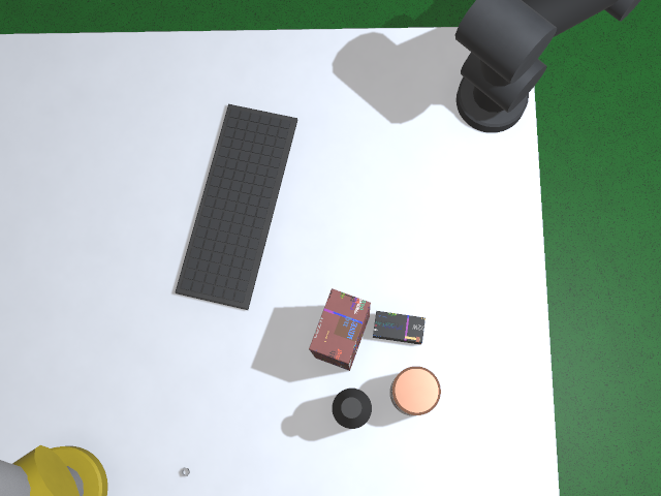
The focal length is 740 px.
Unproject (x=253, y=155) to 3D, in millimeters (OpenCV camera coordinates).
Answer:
(-137, -165, 1325)

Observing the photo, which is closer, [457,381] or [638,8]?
[457,381]

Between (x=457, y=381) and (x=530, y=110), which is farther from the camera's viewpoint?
(x=530, y=110)

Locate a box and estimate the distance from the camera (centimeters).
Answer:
(340, 329), 110.2 centimeters

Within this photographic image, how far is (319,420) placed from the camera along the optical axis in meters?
1.233

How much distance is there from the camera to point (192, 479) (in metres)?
1.220

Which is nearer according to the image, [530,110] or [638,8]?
[530,110]

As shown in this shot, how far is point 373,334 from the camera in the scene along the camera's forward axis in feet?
4.031

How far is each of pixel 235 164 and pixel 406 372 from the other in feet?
1.578

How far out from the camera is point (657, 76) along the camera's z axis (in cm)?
217.2

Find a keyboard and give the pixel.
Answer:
(237, 207)

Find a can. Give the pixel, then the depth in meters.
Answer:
(415, 391), 1.130 meters

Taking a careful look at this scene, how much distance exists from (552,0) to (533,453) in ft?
2.304

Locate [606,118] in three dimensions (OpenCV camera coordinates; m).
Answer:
(0.800, -0.375, 2.149)

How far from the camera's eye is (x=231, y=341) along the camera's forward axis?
1.269m

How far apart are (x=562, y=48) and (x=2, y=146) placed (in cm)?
159.3

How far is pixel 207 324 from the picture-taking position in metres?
1.277

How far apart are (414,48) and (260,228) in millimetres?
445

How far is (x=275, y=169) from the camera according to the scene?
1.317 meters

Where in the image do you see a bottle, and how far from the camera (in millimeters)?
[351, 408], 1074 millimeters

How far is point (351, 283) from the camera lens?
1.283 meters
